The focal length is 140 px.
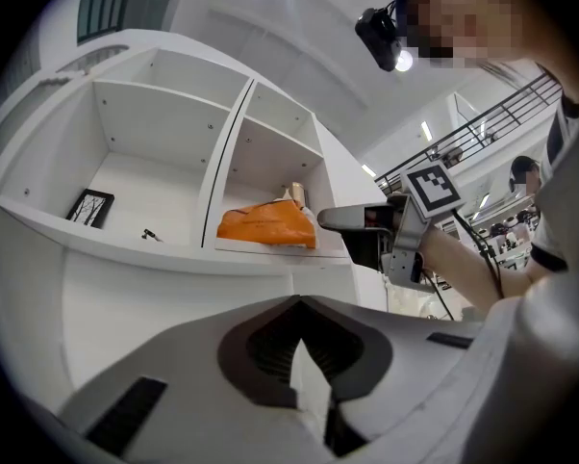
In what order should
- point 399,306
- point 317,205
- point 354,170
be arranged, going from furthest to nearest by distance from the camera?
point 354,170 → point 399,306 → point 317,205

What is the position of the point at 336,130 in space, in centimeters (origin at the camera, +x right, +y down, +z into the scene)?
(129.9, -281.4, 340.7)

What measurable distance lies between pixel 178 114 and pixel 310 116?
482 millimetres

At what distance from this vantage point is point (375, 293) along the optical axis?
0.699 meters

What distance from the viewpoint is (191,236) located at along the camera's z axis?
0.502 feet

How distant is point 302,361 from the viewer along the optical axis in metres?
0.359

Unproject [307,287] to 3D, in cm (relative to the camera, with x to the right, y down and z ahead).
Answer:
(5.1, 15.9, 39.9)

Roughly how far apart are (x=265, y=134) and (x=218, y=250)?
0.306 metres

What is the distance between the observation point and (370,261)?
20.7cm

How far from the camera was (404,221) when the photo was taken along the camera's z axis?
0.138 meters

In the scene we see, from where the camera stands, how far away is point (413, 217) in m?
0.132

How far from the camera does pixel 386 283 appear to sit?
0.791m

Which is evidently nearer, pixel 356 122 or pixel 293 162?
pixel 293 162

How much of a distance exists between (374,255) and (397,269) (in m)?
0.055

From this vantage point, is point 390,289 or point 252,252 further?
point 390,289

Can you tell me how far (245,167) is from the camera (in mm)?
416

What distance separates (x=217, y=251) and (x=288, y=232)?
0.305ft

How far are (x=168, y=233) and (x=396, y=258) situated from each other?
0.474 m

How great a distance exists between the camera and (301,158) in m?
0.398

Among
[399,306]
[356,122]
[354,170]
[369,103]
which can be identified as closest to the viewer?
[399,306]

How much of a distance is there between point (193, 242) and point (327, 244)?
285 millimetres

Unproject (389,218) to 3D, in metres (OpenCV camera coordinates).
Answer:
(0.125, -0.017, 0.161)
